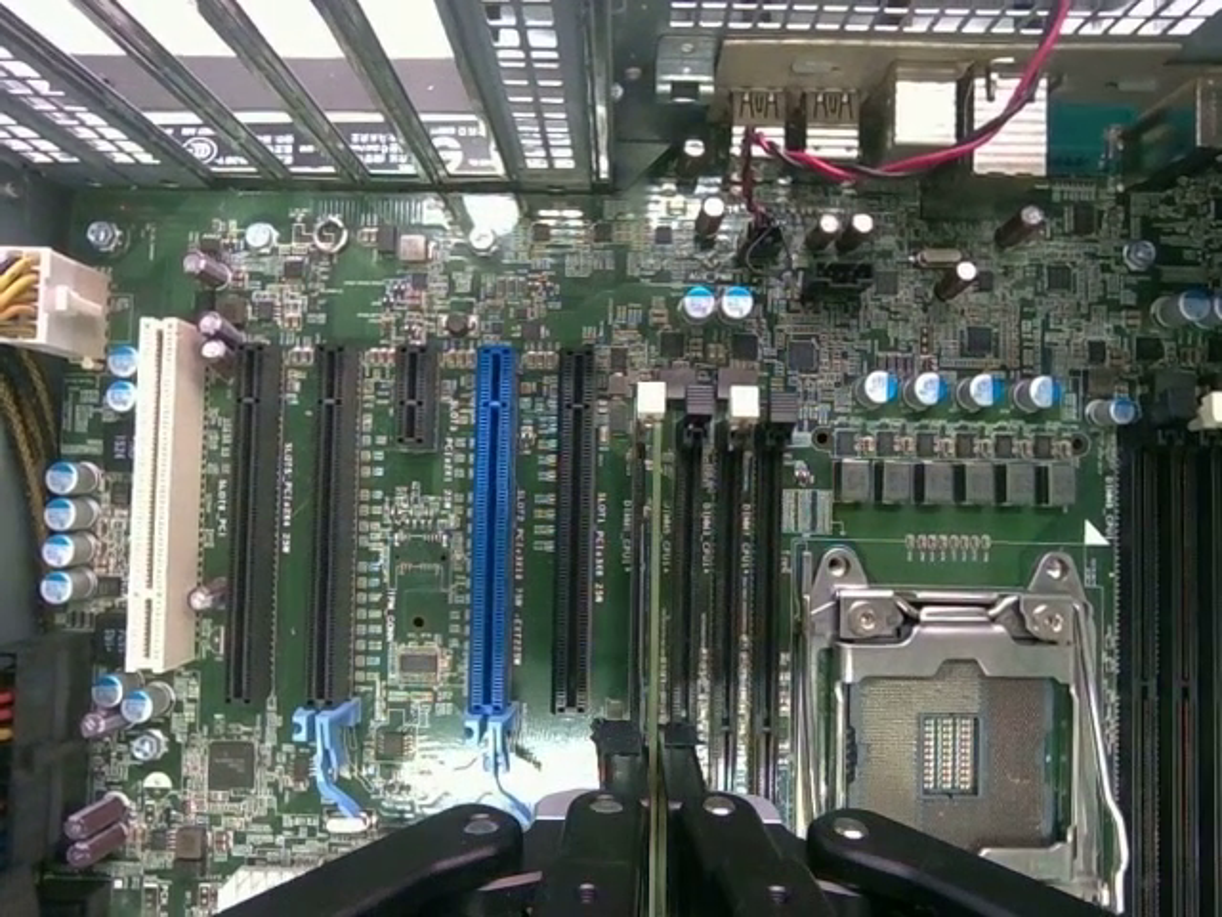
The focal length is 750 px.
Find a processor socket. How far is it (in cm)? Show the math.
Position in the image: (938, 726)
Opposite edges: (796, 719), (1102, 727)
Span in the image = √((1102 − 796)² + (727 − 719)²) = 306 px
Actual span ≈ 7.6 cm
Depth = focal length × actual span ÷ span in the image = 750 × 7.6 ÷ 306 = 18.6 cm
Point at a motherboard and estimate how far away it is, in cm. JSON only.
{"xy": [382, 249], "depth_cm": 19.6}
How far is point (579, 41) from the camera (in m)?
0.131
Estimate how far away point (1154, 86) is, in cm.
17.4
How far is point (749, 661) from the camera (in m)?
0.190
